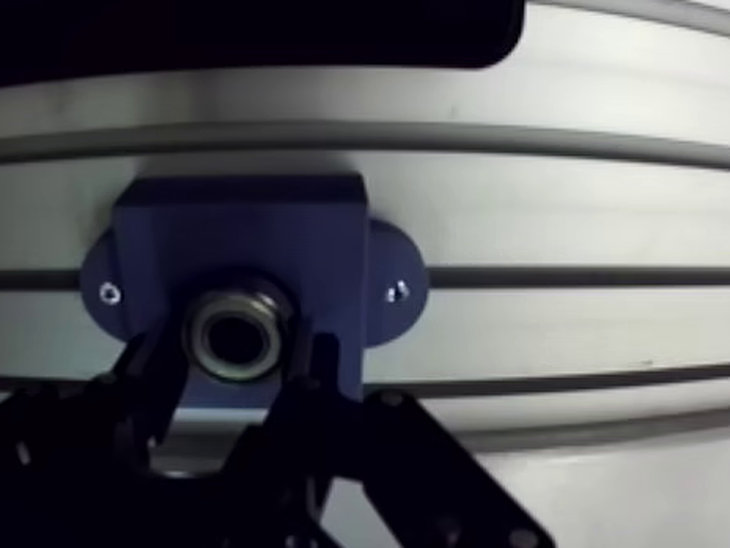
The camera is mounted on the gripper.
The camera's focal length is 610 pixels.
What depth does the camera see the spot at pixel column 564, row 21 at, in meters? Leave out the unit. 0.170
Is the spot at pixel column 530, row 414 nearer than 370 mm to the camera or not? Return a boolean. true
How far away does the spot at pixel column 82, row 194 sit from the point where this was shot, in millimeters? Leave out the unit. 186
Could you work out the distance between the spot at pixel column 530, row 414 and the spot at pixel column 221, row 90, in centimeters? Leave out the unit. 17.7
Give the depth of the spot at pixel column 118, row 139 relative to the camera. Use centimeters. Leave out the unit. 18.3
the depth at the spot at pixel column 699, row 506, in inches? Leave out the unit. 10.8
